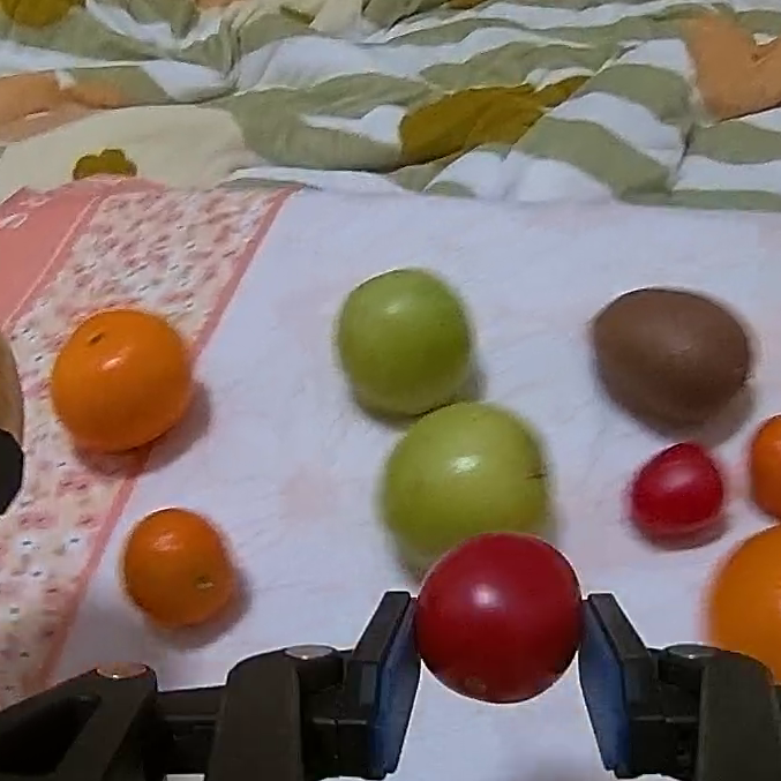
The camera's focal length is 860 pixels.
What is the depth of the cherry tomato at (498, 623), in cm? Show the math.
Physical size ≈ 2.7 cm
Opposite edges: (498, 533), (498, 703)
Size in pixels = 703 − 533 = 170 px
Depth = focal length × physical size ÷ size in pixels = 860 × 2.7 ÷ 170 = 13.7 cm
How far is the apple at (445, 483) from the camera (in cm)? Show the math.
Physical size ≈ 5.1 cm
Opposite edges: (381, 504), (542, 453)
Size in pixels = √((542 − 381)² + (504 − 453)²) = 169 px
Depth = focal length × physical size ÷ size in pixels = 860 × 5.1 ÷ 169 = 26.0 cm
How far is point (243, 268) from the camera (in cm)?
39.3
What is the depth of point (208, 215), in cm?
42.5
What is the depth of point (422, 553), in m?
0.257
